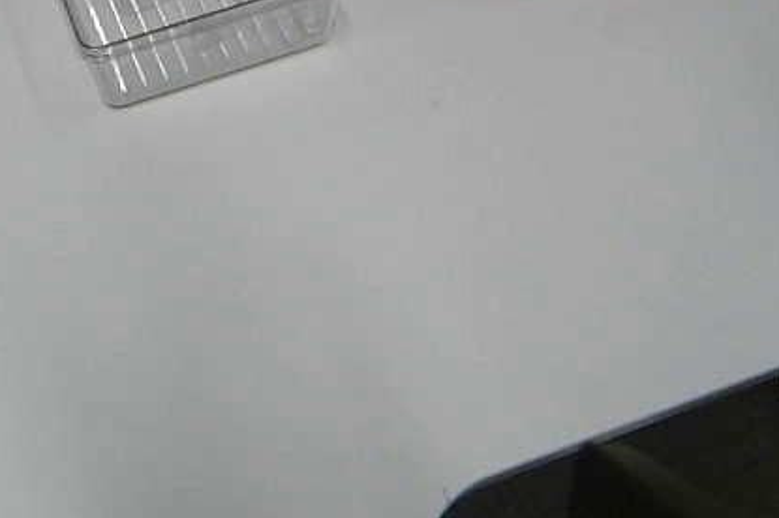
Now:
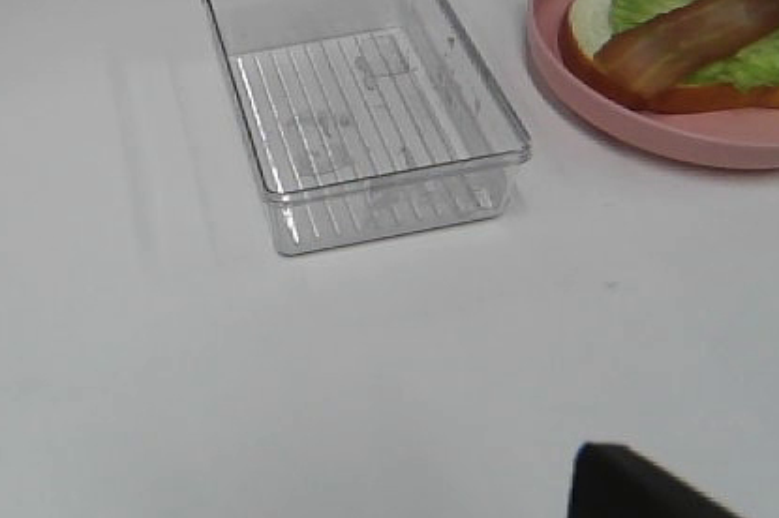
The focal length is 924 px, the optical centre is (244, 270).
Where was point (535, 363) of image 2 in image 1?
[368, 192]
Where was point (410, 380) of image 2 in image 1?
[250, 224]
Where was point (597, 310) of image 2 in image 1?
[424, 131]
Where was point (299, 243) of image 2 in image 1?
[127, 92]
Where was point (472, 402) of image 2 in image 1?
[311, 239]
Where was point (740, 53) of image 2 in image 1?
out of view
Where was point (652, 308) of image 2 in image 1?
[474, 123]
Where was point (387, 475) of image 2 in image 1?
[236, 322]
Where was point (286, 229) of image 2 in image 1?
[112, 81]
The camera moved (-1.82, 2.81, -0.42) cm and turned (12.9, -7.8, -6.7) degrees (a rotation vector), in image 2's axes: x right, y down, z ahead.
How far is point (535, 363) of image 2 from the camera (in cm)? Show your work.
Match in image 1: (368, 192)
Lens distortion: small
With the camera's turn undone = (368, 192) rotated by (-12.9, 7.8, 6.7) degrees = (497, 425)
Shift in y = 425 − 363 = 62 px
Pixels from centre = 425 − 270 = 155 px
Depth = (focal length × move down − pixels from centre × move ahead) ÷ shift = (924 × 2.81 − 155 × (-0.42)) ÷ 62 = (2596.44 − (-65.1)) ÷ 62 = 2661.54 ÷ 62 = 42.9 cm
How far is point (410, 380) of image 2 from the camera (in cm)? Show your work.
Match in image 1: (250, 224)
Lens distortion: small
With the camera's turn undone = (250, 224) rotated by (-12.9, 7.8, 6.7) degrees = (371, 443)
Shift in y = 443 − 380 = 63 px
Pixels from centre = 443 − 270 = 173 px
Depth = (focal length × move down − pixels from centre × move ahead) ÷ shift = (924 × 2.81 − 173 × (-0.42)) ÷ 63 = (2596.44 − (-72.66)) ÷ 63 = 2669.1 ÷ 63 = 42.4 cm
